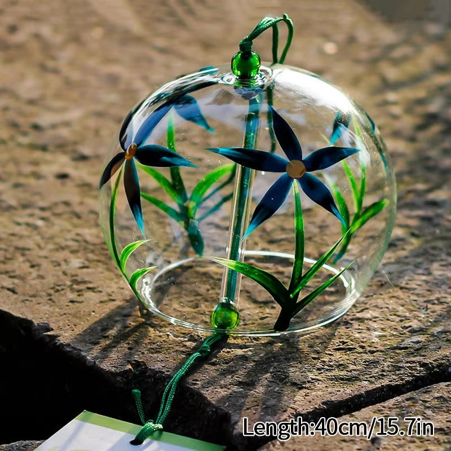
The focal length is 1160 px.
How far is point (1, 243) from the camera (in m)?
0.368
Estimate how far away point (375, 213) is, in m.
0.316
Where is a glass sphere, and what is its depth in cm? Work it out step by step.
Location: (248, 202)
Endpoints: (102, 202), (395, 199)
Apparent size = sqrt((395 - 102)^2 + (202 - 199)^2) = 293 px
Actual size: about 7.9 cm
Depth = focal length * actual size / apparent size = 1160 * 7.9 / 293 = 31.3 cm
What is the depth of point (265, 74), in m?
0.306
